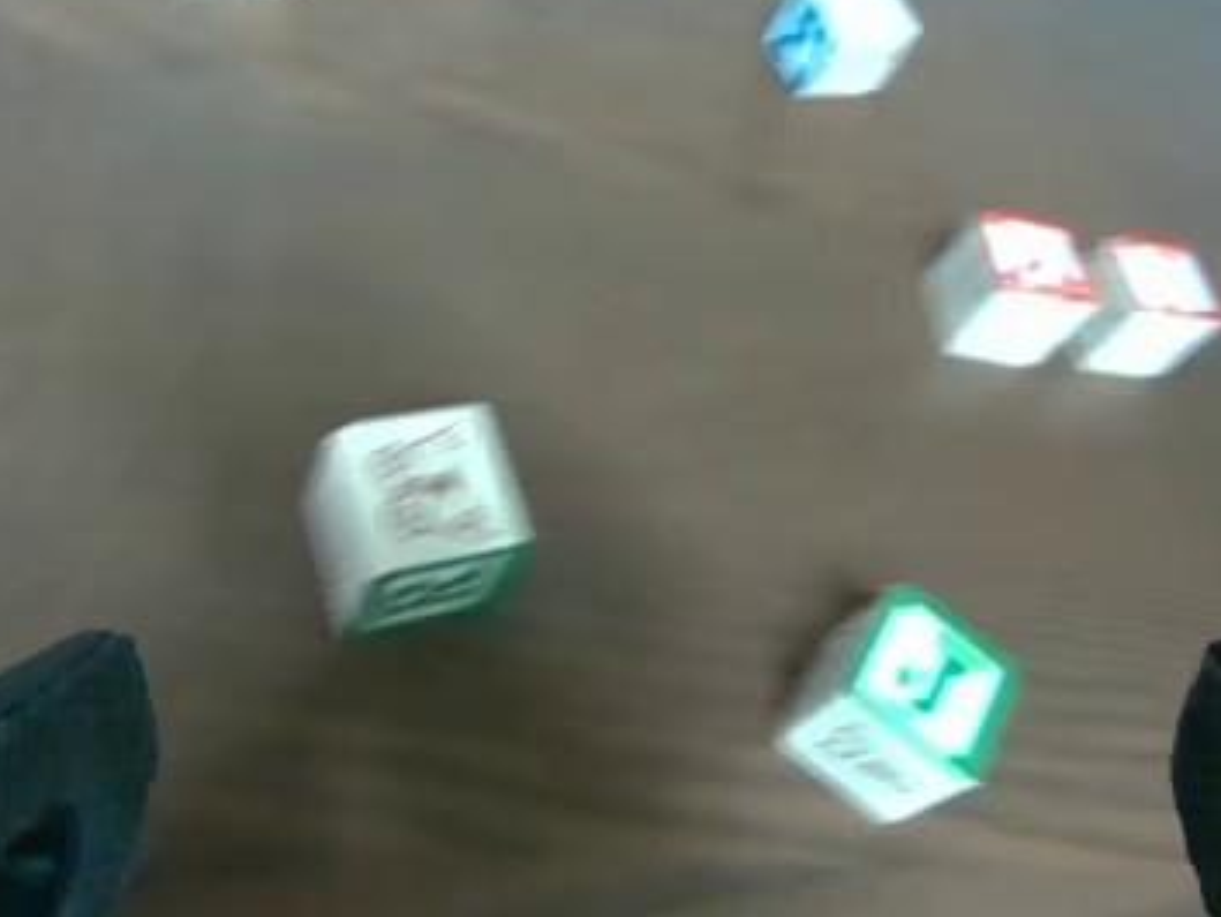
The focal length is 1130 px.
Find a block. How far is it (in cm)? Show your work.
Pixel: (911, 690)
Edges: (841, 797), (965, 627)
Size in pixels = sqrt((965 - 841)^2 + (797 - 627)^2) = 210 px
True size: about 4.3 cm
Distance = focal length * true size / size in pixels = 1130 * 4.3 / 210 = 23.1 cm
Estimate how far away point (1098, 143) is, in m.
0.423
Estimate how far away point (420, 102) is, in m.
0.307
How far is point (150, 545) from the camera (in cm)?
21.0
